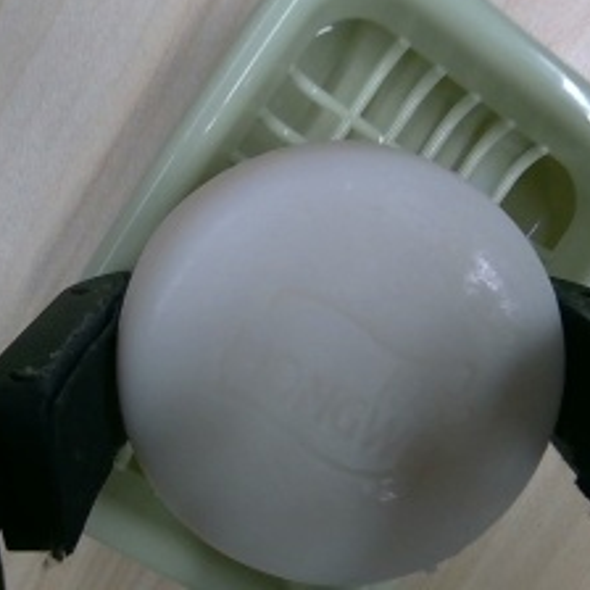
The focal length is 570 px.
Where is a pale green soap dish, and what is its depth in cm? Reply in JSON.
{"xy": [380, 56], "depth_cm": 11.4}
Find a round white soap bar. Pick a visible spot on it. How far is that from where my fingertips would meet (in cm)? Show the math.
Where the fingertips would meet: at (325, 312), depth ≈ 11.4 cm
Round white soap bar: at (341, 346), depth ≈ 7.4 cm
Forward = object depth - fingertip depth = 7.4 - 11.4 = -4.0 cm
Right of the fingertips ≈ -0.1 cm
Down from the fingertips ≈ 0.2 cm
Straight-line distance = sqrt(forward^2 + right^2 + down^2) = sqrt((-4.0)^2 + (-0.1)^2 + 0.2^2) = 4.0 cm
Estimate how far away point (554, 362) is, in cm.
7.8
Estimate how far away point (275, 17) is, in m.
0.098
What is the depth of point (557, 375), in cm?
7.9
